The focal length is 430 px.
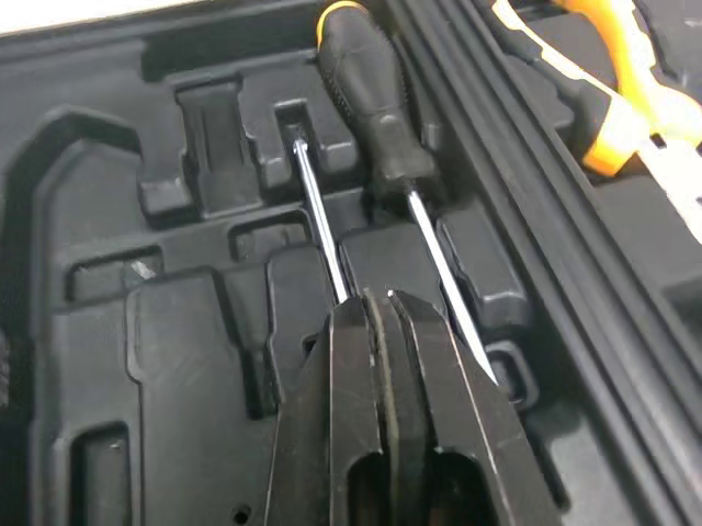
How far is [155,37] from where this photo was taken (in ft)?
0.504

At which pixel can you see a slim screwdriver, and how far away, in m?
(313, 208), 0.126 m

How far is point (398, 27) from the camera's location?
0.152m

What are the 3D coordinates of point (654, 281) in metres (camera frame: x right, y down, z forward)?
(0.073, 0.004, 0.103)

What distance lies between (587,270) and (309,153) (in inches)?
3.42

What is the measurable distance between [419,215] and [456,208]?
0.011 meters

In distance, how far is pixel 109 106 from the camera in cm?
14.2

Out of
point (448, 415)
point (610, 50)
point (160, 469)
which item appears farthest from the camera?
point (610, 50)

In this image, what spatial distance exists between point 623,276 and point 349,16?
12.1cm

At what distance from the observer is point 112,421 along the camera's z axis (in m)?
0.107

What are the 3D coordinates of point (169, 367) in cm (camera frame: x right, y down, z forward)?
(-4.4, 2.5, 10.3)

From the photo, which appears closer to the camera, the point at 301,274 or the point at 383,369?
the point at 383,369

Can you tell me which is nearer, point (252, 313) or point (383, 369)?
point (383, 369)

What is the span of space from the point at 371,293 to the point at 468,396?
0.155 feet

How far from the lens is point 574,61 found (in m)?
0.143

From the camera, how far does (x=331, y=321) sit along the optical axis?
0.268 feet

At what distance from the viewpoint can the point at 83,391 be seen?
0.111 metres

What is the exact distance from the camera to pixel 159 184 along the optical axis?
12.7 centimetres
